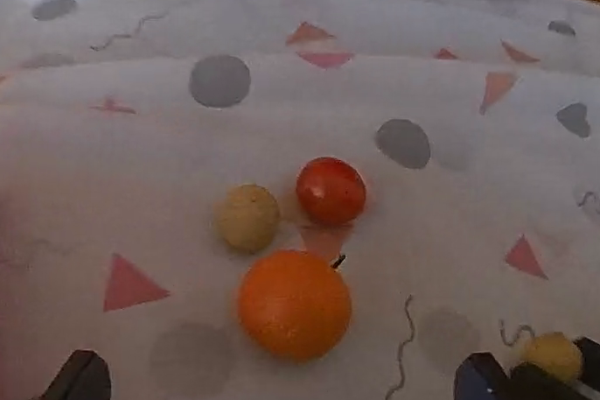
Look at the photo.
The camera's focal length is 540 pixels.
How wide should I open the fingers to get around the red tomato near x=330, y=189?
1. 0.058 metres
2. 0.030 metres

2. 0.030 metres

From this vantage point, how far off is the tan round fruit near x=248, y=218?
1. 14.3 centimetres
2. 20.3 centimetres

2. 20.3 centimetres

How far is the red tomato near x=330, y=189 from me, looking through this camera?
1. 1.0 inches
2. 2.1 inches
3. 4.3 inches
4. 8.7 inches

4. 8.7 inches

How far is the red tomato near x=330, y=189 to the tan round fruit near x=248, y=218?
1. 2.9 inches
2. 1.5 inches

2. 1.5 inches

